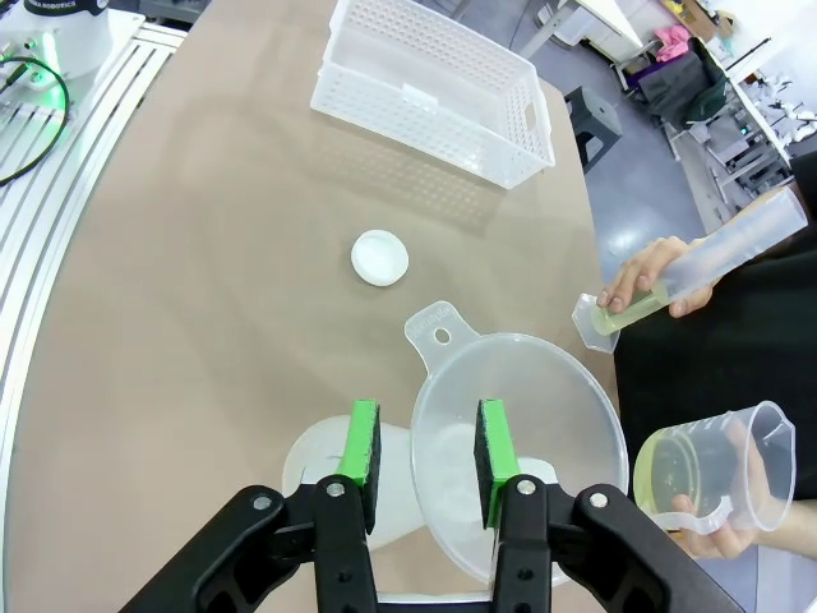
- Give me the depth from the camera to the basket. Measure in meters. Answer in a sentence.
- The camera is 0.566 m from the basket.
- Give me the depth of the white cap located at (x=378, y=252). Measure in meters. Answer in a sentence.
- The camera is 0.426 m from the white cap located at (x=378, y=252).
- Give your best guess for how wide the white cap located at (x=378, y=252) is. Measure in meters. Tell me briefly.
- 0.052 m, roughly.
